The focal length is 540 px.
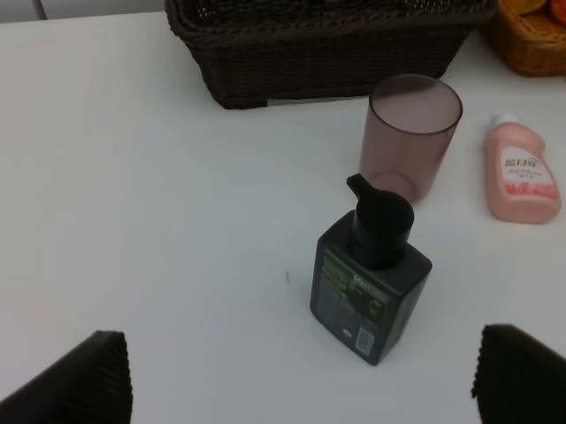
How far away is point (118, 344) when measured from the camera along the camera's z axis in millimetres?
106

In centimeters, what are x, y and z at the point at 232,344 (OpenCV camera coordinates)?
(-3.8, 10.3, 40.7)

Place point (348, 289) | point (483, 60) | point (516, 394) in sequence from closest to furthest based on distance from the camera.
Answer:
point (516, 394)
point (348, 289)
point (483, 60)

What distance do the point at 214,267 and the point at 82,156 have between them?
184 millimetres

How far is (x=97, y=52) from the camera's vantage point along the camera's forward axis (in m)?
0.627

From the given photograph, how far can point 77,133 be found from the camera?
544mm

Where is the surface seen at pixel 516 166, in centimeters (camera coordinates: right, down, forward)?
(20.5, -3.6, 47.6)

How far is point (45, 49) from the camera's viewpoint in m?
0.630

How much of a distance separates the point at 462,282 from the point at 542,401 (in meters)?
0.370

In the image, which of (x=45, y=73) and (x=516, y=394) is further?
(x=45, y=73)

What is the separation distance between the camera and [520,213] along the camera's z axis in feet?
1.545

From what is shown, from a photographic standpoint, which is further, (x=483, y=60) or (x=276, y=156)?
(x=483, y=60)

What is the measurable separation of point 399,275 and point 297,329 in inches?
4.97

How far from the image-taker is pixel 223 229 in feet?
1.557

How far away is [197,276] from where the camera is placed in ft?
1.455

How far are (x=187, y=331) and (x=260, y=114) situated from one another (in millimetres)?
255

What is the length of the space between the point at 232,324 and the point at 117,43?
393 millimetres

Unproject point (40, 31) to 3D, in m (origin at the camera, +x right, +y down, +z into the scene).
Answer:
(-0.289, -0.212, 0.651)

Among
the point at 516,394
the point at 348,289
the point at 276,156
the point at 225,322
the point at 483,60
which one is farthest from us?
the point at 483,60

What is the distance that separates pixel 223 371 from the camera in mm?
394

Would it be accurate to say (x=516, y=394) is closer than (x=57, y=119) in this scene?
Yes

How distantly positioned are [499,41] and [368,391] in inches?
17.34

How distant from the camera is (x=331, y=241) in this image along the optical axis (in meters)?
0.333
